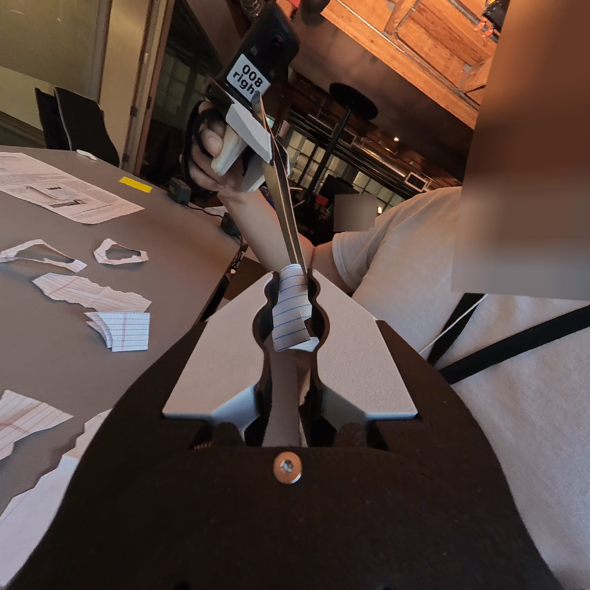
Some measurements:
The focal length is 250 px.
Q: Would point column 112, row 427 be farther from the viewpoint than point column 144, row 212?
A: no
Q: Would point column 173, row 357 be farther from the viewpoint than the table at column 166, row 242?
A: no
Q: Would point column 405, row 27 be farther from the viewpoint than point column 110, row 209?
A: yes
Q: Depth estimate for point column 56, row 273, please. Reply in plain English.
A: Approximately 0.340 m.
